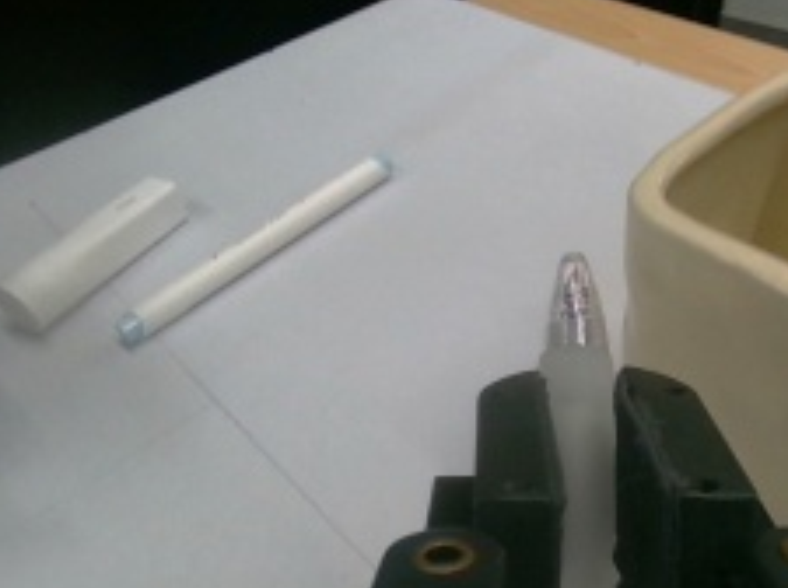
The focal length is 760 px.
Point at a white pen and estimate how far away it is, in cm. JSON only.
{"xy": [253, 246], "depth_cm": 32.5}
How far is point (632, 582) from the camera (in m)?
0.085
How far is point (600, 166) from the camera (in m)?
0.361
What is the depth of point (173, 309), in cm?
30.7
